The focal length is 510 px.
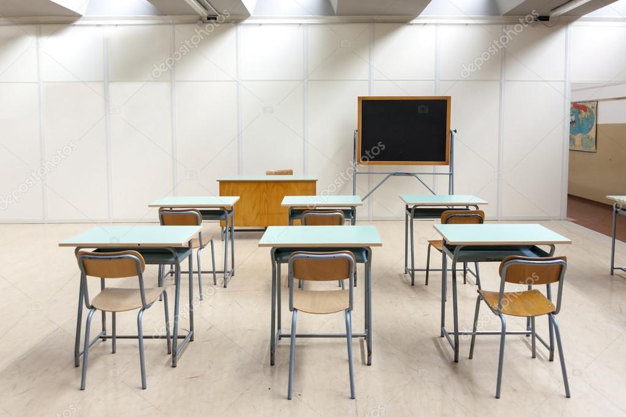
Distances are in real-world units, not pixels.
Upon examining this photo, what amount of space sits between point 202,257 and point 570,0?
5.86m

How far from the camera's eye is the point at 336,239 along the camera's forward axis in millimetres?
3115

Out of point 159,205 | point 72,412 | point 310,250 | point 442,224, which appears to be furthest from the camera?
point 159,205

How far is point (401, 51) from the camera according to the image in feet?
25.2

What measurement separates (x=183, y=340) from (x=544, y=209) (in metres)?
6.50

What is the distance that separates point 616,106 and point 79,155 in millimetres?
8884

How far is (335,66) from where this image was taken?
7.71m

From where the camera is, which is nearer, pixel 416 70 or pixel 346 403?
pixel 346 403

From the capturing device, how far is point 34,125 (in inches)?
306

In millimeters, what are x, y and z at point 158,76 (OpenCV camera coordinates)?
(-2316, -1981, 7715)

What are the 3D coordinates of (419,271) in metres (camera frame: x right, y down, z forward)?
(1.05, 0.63, 5.08)

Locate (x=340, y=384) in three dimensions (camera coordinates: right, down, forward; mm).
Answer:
(149, 955, 2779)

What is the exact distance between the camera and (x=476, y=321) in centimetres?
311

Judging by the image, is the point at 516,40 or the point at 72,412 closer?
the point at 72,412

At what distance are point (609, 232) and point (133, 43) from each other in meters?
7.29

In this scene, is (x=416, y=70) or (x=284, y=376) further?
(x=416, y=70)

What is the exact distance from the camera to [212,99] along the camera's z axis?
7766mm

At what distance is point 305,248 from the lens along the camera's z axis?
10.6 feet

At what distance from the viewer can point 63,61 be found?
25.3ft

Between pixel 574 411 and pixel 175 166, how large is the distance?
21.5ft

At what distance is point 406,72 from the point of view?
7719 mm

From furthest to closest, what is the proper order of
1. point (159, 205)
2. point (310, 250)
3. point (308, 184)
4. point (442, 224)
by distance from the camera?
1. point (308, 184)
2. point (159, 205)
3. point (442, 224)
4. point (310, 250)

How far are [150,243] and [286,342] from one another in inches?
42.7
